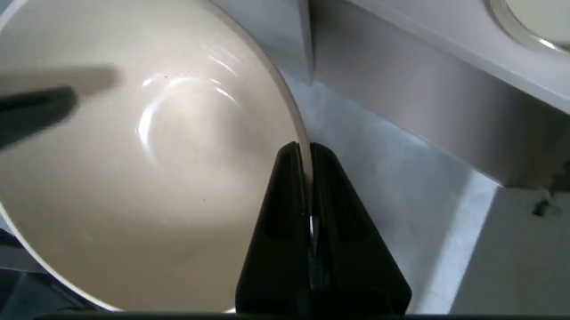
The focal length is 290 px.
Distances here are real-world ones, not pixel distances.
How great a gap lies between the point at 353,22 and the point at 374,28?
4.0cm

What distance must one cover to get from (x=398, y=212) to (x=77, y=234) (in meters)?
0.581

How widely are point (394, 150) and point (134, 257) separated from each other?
0.558 meters

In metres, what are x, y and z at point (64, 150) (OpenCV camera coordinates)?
(-0.130, -0.005, 0.173)

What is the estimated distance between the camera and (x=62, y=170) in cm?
17.2

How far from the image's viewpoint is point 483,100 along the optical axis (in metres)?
0.479

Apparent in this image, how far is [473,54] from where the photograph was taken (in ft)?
0.769

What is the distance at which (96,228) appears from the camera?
176mm

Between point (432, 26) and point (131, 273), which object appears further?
point (432, 26)

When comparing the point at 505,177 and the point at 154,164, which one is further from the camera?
the point at 505,177

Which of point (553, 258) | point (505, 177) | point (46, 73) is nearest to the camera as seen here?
point (46, 73)

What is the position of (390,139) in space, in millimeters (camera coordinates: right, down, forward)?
(231, -44, 621)

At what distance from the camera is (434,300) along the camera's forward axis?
1.971ft

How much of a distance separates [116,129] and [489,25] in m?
0.287

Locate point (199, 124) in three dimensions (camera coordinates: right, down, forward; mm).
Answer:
(-55, -23, 192)

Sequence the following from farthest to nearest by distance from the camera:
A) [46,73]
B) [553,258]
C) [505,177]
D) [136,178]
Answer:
[505,177] > [553,258] > [136,178] > [46,73]

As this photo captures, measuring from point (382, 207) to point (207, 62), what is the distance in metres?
0.544

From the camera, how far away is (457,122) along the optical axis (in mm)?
486

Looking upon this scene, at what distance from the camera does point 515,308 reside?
1.147 ft

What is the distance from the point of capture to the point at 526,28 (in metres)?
0.214

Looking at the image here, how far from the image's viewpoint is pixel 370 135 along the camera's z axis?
628mm

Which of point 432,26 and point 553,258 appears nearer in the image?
point 432,26

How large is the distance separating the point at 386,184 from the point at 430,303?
26.4cm
